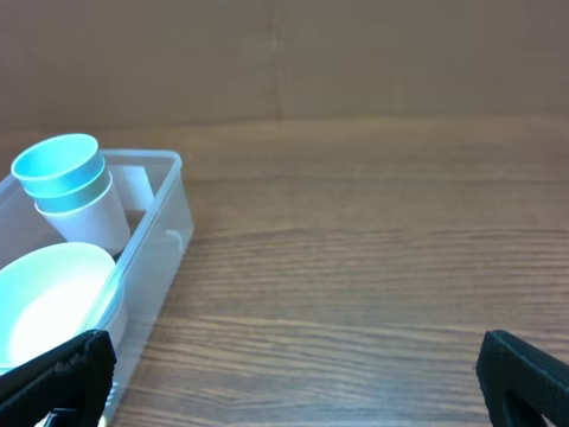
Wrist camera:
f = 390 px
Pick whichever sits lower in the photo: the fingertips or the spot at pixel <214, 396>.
the spot at pixel <214, 396>

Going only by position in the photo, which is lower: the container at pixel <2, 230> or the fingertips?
the fingertips

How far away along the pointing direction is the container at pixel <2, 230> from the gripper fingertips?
26.9 centimeters

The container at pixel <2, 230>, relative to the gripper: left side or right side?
left

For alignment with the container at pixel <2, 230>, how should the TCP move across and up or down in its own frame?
29.3 centimeters left and 10.6 centimeters down

